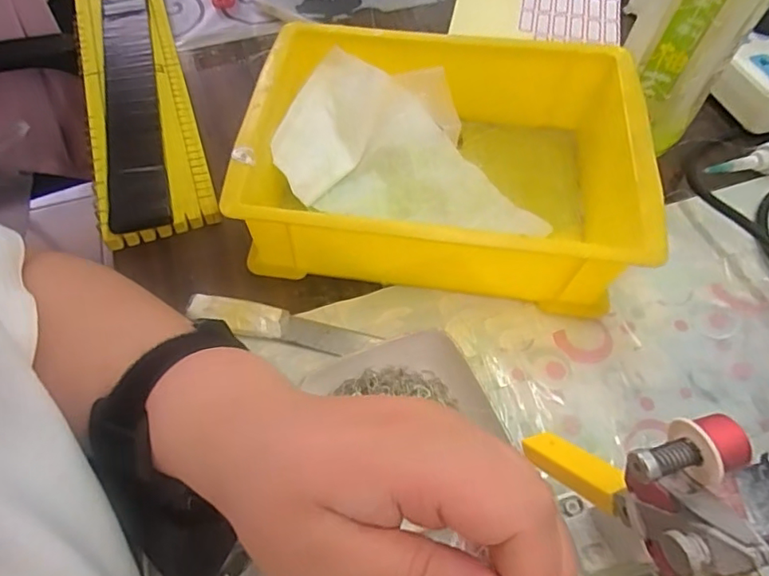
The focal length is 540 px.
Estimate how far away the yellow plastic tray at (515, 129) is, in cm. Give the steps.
Endpoints: (224, 174), (666, 211)
Real size ≈ 29.5 cm
Apparent size = √((666 - 224)² + (211 - 174)²) = 444 px
Depth = focal length · real size / apparent size = 540 · 29.5 / 444 = 35.9 cm
